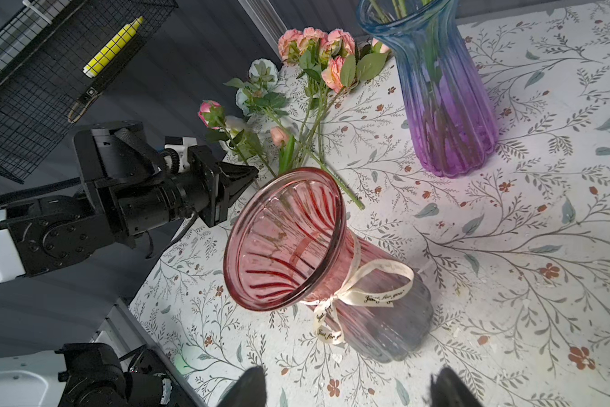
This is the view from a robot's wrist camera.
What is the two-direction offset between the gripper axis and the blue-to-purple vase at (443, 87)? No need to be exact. You'd go 4 in right and 2 in up.
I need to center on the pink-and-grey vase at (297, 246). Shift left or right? I'd say left.
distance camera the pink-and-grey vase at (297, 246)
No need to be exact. 10 in.
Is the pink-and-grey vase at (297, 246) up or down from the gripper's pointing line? Move the gripper down.
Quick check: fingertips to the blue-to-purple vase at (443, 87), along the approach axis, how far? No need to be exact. That'd be 10 in.
